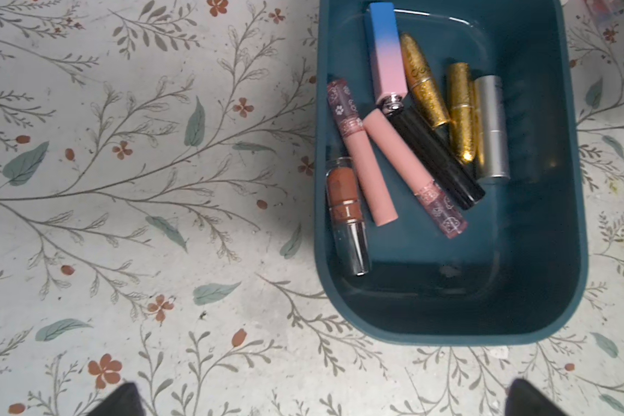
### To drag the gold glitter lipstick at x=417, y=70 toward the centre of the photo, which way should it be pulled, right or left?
left

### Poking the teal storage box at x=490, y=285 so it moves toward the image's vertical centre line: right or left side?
right

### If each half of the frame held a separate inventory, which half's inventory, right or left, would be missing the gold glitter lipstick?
left

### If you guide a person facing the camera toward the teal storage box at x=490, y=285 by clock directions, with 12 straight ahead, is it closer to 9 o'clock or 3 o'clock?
9 o'clock

